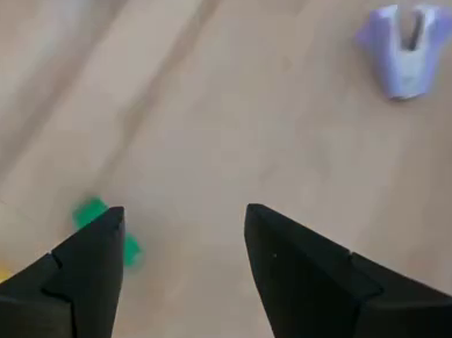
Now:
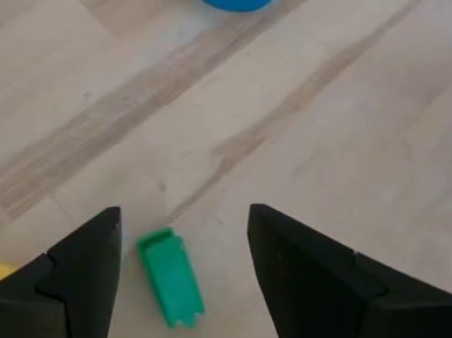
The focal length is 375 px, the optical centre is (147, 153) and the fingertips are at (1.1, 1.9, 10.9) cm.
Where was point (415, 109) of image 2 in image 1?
[288, 20]
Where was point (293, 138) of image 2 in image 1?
[186, 81]
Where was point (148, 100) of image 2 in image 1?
[51, 88]
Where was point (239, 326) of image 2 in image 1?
[179, 261]
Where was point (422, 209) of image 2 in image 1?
[305, 111]
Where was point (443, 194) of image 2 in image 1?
[320, 93]
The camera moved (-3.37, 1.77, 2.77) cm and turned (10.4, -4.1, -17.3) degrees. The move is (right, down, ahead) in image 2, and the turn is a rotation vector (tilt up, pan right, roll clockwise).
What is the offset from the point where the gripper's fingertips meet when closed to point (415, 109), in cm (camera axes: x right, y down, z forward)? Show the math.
Match in image 1: (288, 20)
Lens distortion: small
Without the rotation = (288, 20) rotated by (-10.4, 4.1, 17.3) degrees = (337, 140)
Parallax in x = 337 - 415 = -78 px
Pixels from centre = 337 - 147 = 190 px
Depth = (focal length · move right - pixels from centre · move ahead) / parallax = (375 · (-3.37) - 190 · 2.77) / (-78) = (-1263.75 - 526.3) / (-78) = -1790.05 / (-78) = 22.9 cm
Right of the camera ≈ 16.6 cm
Down from the camera ≈ -2.7 cm
From the fingertips = (right, down, depth) - fingertips = (16.6, -2.7, 22.9) - (1.1, 1.9, 10.9) = (15.5, -4.6, 12.0) cm
Between the fingers? no
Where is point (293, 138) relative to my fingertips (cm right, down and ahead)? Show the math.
Match in image 1: (186, 81)
Lens distortion: small
Without the rotation = (186, 81) rotated by (-10.4, 4.1, 17.3) degrees = (222, 167)
Parallax in x = 222 - 293 = -71 px
Pixels from centre = 222 - 147 = 75 px
Depth = (focal length · move right - pixels from centre · move ahead) / parallax = (375 · (-3.37) - 75 · 2.77) / (-71) = (-1263.75 - 207.75) / (-71) = -1471.5 / (-71) = 20.7 cm
Right of the camera = (x - centre x) · depth / focal length = (293 - 147) · 20.7 / 375 = 8.1 cm
Down from the camera = (y - centre y) · depth / focal length = (138 - 153) · 20.7 / 375 = -0.8 cm
From the fingertips = (right, down, depth) - fingertips = (8.1, -0.8, 20.7) - (1.1, 1.9, 10.9) = (7.0, -2.7, 9.8) cm
Between the fingers? no
